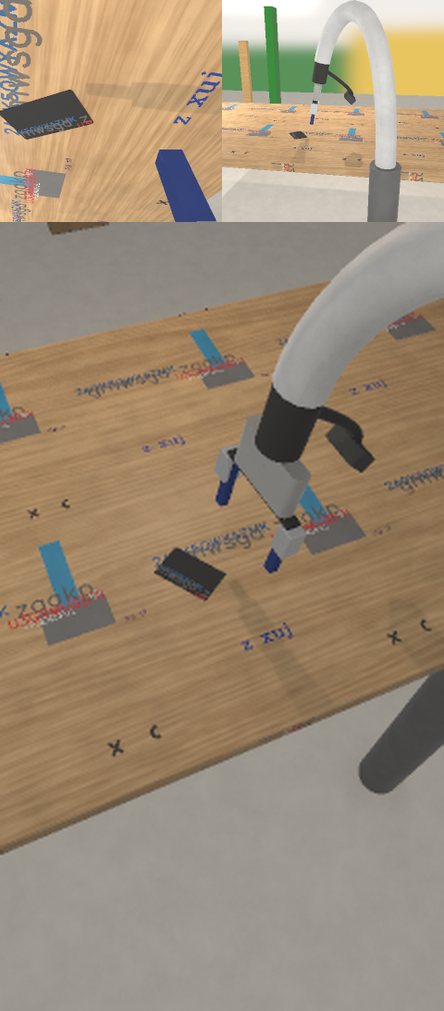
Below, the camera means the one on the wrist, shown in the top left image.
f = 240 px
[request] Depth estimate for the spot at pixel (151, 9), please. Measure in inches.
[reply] 6.4in
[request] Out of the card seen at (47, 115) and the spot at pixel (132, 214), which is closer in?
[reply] The card seen at (47, 115)
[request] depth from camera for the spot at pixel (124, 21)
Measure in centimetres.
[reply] 16.8cm
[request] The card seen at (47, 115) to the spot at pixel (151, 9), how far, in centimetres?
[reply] 14.0cm
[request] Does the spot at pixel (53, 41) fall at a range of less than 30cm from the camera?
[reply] Yep
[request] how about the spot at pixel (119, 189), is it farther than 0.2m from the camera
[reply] Yep
